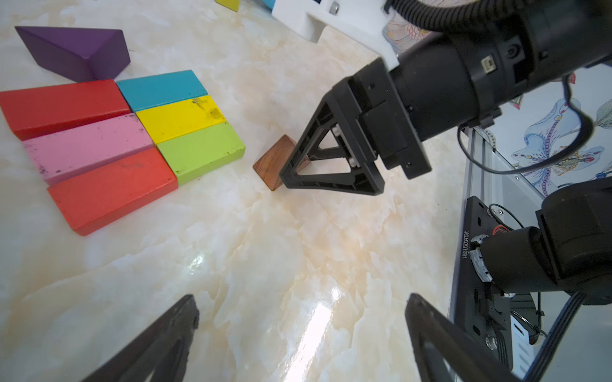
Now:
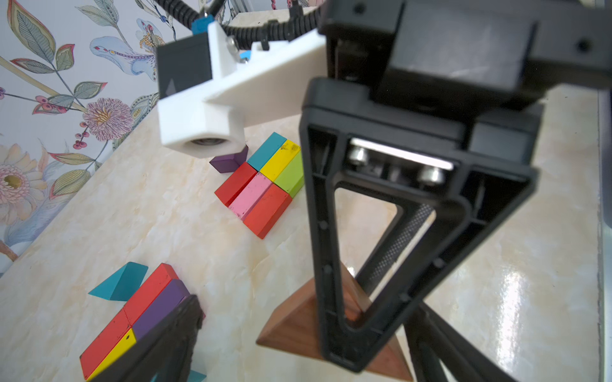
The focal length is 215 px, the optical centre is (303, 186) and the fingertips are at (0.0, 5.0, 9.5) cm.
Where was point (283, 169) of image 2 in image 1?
[182, 134]
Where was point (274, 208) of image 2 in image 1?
[138, 192]
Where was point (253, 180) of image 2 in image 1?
[114, 121]
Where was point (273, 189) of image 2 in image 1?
[149, 157]
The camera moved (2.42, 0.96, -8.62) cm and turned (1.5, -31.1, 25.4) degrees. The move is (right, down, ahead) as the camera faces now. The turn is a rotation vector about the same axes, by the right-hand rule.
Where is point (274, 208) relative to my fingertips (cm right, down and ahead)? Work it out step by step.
In image 1: (138, 192)
Lens distortion: small
Without the rotation = (138, 192) rotated by (-1.5, 31.1, -25.4) degrees = (291, 230)
Parallax in y = 230 - 208 = 22 px
Pixels from centre = 230 - 186 = 44 px
Depth = (focal length · move down - pixels from centre · move ahead) / parallax = (215 · 0.96 - 44 · (-8.62)) / 22 = (206.4 - (-379.28)) / 22 = 585.68 / 22 = 26.6 cm
Right of the camera ≈ -3.5 cm
Down from the camera ≈ 2.6 cm
Offset = (right, down, depth) - fingertips = (-3.5, 2.6, 26.6) - (0.0, 5.0, 9.5) = (-3.5, -2.4, 17.1) cm
Is that point where the fingertips would close? no
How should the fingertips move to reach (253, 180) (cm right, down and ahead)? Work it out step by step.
In image 1: (114, 121)
Lens distortion: small
Without the rotation = (114, 121) rotated by (-1.5, 31.1, -25.4) degrees = (257, 186)
Parallax in y = 186 - 180 = 6 px, too small to triangulate
Depth ≈ 29.1 cm
Right of the camera ≈ -6.7 cm
Down from the camera ≈ -0.6 cm
Offset = (right, down, depth) - fingertips = (-6.7, -0.6, 29.1) - (0.0, 5.0, 9.5) = (-6.7, -5.6, 19.6) cm
Is that point where the fingertips would close? no
